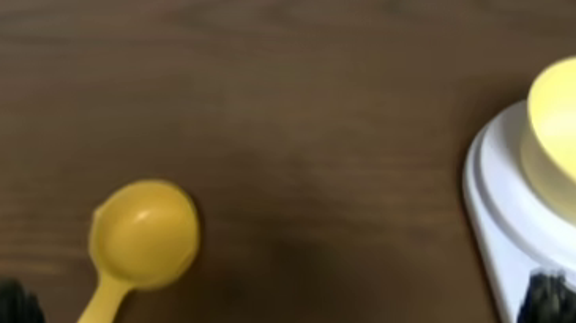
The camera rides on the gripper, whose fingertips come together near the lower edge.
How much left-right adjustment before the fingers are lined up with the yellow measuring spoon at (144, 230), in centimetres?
8.7 cm left

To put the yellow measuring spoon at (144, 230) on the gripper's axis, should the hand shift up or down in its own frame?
down

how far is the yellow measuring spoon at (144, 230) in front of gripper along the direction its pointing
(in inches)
~7.5 in

